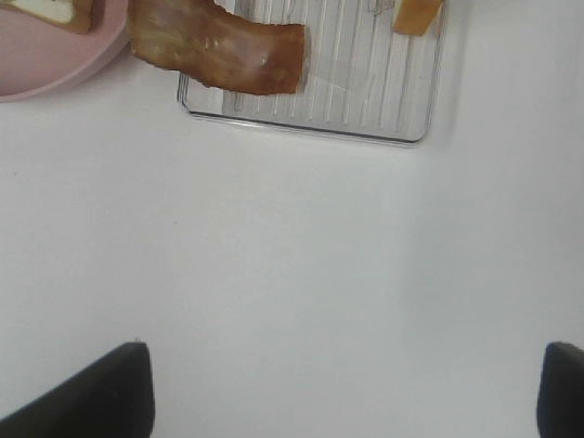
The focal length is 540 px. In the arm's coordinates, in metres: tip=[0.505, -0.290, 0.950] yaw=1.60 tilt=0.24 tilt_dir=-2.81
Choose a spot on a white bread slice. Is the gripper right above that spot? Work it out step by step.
White bread slice: at (70, 15)
Going straight down, the gripper lands at: (365, 248)
Gap right in the picture ≈ -0.169 m
Gap up in the picture ≈ 0.133 m
Picture right, in the arm's axes = (cos(yaw), sin(yaw)) = (cos(1.60), sin(1.60)) = (-0.029, 1.000)
Picture up, in the arm's axes = (-sin(yaw), cos(yaw)) = (-1.000, -0.029)
Move = gap right × picture right + gap up × picture up = -0.169 × (-0.029, 1.000) + 0.133 × (-1.000, -0.029) = (-0.128, -0.173) m
New position = tip + move = (0.505, -0.290) + (-0.128, -0.173) = (0.377, -0.463) m
Length of the move = √((-0.128)² + (-0.173)²) = 0.215 m
Lined up (within 0.02 m)? 0.215 ≥ 0.02, so no
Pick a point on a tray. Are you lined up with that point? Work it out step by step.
Tray: at (372, 78)
Going straight down, the gripper lands at: (365, 248)
Gap right in the picture ≈ 0.003 m
Gap up in the picture ≈ 0.101 m
Picture right, in the arm's axes = (cos(yaw), sin(yaw)) = (cos(1.60), sin(1.60)) = (-0.029, 1.000)
Picture up, in the arm's axes = (-sin(yaw), cos(yaw)) = (-1.000, -0.029)
Move = gap right × picture right + gap up × picture up = 0.003 × (-0.029, 1.000) + 0.101 × (-1.000, -0.029) = (-0.101, 0.000) m
New position = tip + move = (0.505, -0.290) + (-0.101, 0.000) = (0.404, -0.290) m
Length of the move = √((-0.101)² + 0.000²) = 0.101 m
Lined up (within 0.02 m)? 0.101 ≥ 0.02, so no
